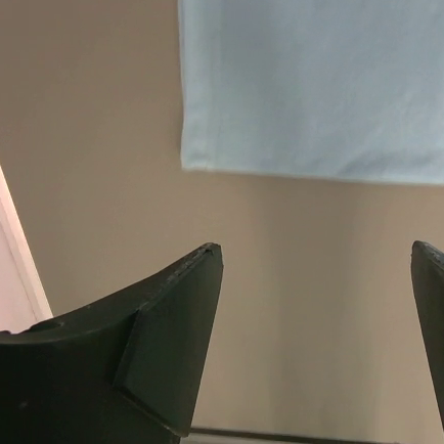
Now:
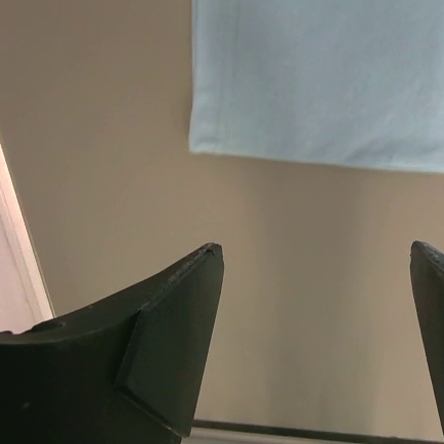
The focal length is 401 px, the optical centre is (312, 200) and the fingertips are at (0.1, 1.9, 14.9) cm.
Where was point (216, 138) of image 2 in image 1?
[208, 155]
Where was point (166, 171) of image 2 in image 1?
[160, 187]
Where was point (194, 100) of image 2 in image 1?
[185, 118]
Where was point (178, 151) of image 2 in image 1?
[170, 168]
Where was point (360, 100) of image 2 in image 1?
[351, 114]
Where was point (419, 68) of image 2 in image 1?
[409, 80]
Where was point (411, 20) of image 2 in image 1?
[400, 33]
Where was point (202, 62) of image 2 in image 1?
[191, 80]
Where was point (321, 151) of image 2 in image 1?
[314, 165]
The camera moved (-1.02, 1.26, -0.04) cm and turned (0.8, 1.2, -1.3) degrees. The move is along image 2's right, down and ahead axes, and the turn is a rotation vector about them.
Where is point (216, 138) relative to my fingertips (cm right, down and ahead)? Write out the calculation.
Same point in image 1: (208, 155)
Lens distortion: small
Without the rotation = (208, 155) rotated by (-0.8, -1.2, 1.3) degrees = (200, 158)
Shift in y = 158 - 138 = 20 px
Pixels from centre = 158 - 200 = -42 px
Depth = (focal length * move down - pixels from centre * move ahead) / shift = (401 * 1.26 - (-42) * (-0.04)) / 20 = (505.26 - 1.68) / 20 = 503.58 / 20 = 25.2 cm
Right of the camera = (x - centre x) * depth / focal length = (216 - 312) * 25.2 / 401 = -6.0 cm
Down from the camera = (y - centre y) * depth / focal length = (138 - 200) * 25.2 / 401 = -3.9 cm
From the fingertips = (right, down, depth) - fingertips = (-6.0, -3.9, 25.2) - (0.1, 1.9, 14.9) = (-6.1, -5.8, 10.3) cm
Between the fingers? no
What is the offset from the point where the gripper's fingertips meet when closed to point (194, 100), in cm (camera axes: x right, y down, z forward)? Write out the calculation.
Same point in image 1: (185, 118)
Lens distortion: small
Without the rotation = (185, 118) rotated by (-0.8, -1.2, 1.3) degrees = (178, 120)
Shift in y = 120 - 100 = 20 px
Pixels from centre = 120 - 200 = -80 px
Depth = (focal length * move down - pixels from centre * move ahead) / shift = (401 * 1.26 - (-80) * (-0.04)) / 20 = (505.26 - 3.2) / 20 = 502.06 / 20 = 25.1 cm
Right of the camera = (x - centre x) * depth / focal length = (194 - 312) * 25.1 / 401 = -7.4 cm
Down from the camera = (y - centre y) * depth / focal length = (100 - 200) * 25.1 / 401 = -6.3 cm
From the fingertips = (right, down, depth) - fingertips = (-7.4, -6.3, 25.1) - (0.1, 1.9, 14.9) = (-7.5, -8.2, 10.2) cm
Between the fingers? no
